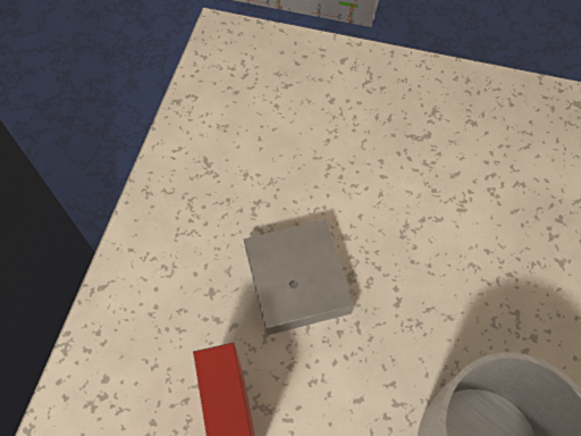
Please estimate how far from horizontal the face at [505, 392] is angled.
85°.

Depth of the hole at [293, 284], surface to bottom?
4 millimetres.

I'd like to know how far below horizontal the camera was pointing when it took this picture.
63°.

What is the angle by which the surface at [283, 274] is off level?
0°.

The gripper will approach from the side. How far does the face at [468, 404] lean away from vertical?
90°.

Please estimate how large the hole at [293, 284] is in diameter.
5 millimetres.

